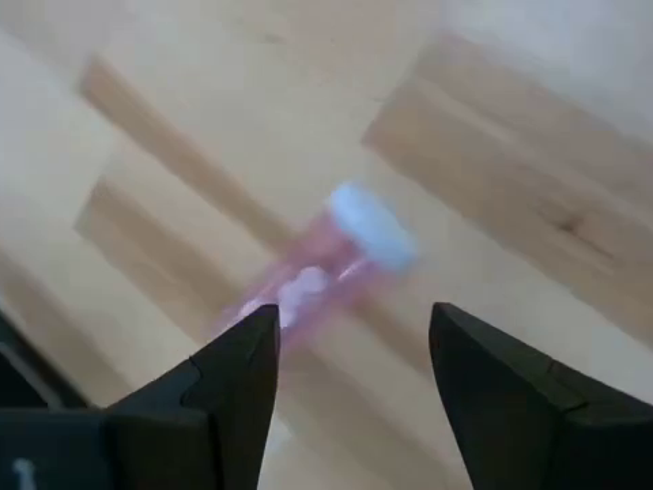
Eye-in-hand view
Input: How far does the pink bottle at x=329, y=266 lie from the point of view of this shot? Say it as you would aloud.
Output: Thirteen centimetres.
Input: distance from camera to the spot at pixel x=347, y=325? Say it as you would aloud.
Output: Thirteen centimetres.
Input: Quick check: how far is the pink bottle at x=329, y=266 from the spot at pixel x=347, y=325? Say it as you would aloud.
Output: Two centimetres.
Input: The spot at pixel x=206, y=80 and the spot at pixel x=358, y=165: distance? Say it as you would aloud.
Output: Six centimetres.
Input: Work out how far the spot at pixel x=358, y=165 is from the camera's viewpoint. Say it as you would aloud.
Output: Thirteen centimetres.
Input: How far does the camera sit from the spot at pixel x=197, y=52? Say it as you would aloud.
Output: Fourteen centimetres.
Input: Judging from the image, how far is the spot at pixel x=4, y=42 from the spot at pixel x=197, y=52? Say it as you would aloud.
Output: Nine centimetres.
